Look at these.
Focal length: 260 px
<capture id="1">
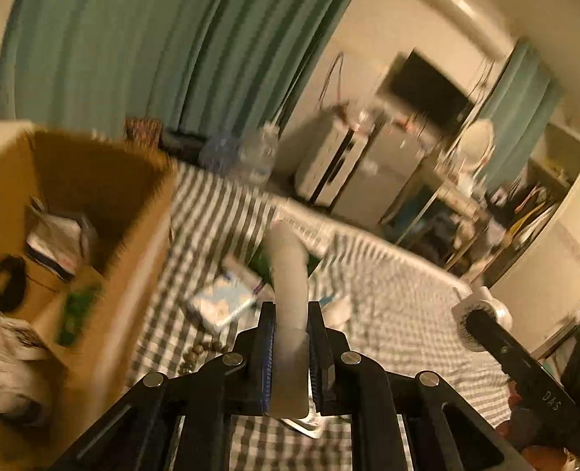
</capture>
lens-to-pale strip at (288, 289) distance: 11 centimeters
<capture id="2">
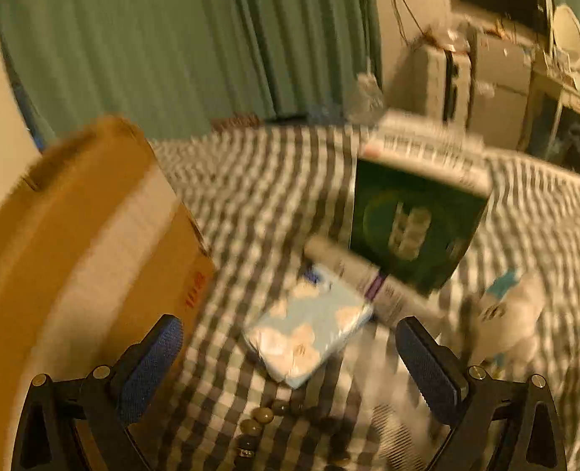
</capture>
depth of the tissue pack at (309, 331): 14 centimeters
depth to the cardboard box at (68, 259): 7 centimeters
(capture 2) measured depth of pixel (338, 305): 15 centimeters
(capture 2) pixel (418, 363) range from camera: 8 centimeters
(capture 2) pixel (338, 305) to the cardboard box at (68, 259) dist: 14 centimeters
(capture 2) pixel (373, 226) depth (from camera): 15 centimeters
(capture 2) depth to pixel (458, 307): 15 centimeters
